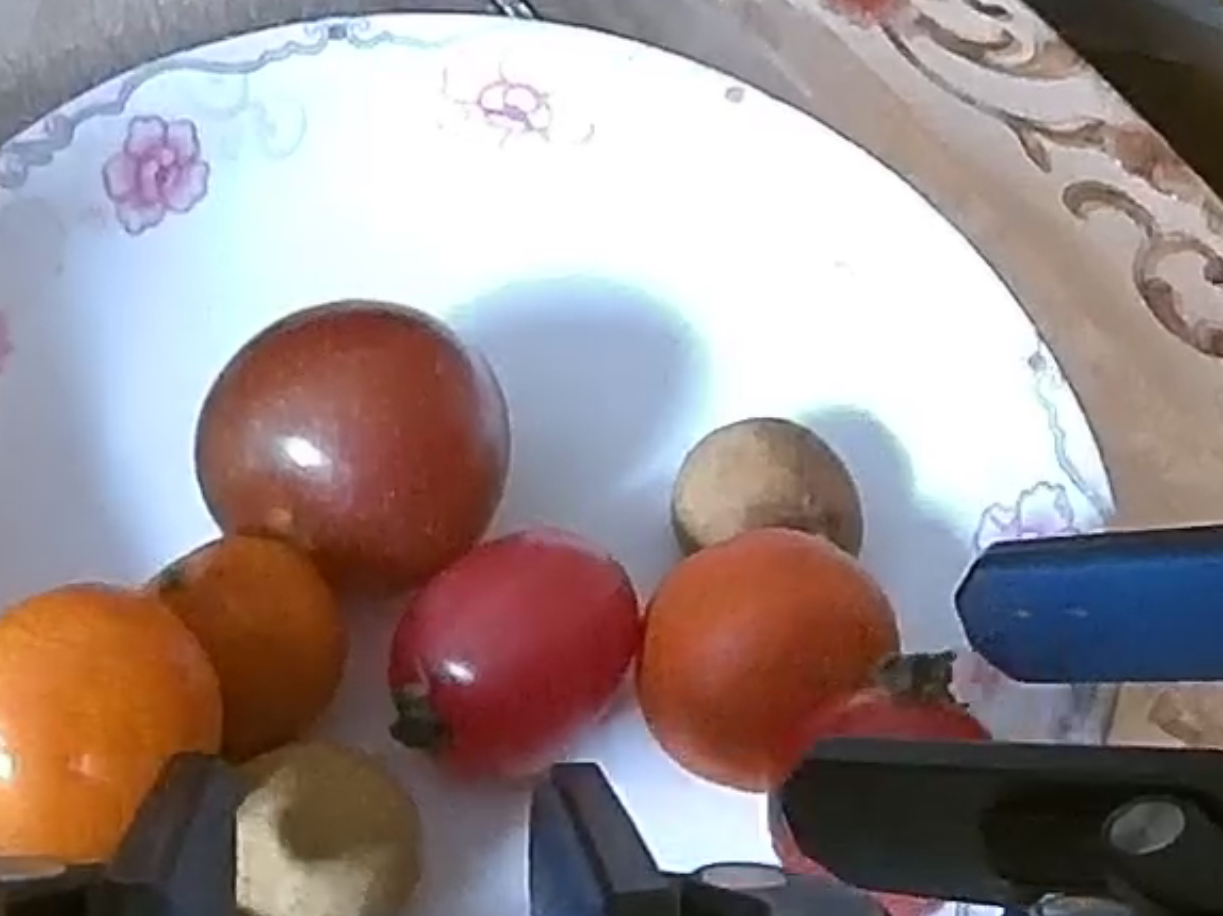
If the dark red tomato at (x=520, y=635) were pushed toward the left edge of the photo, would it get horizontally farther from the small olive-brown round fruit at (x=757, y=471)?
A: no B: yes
B
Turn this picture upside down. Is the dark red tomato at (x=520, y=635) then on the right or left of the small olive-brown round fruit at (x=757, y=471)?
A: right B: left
A
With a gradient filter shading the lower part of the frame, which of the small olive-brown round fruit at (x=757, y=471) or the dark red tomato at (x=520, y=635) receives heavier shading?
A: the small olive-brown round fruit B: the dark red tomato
B
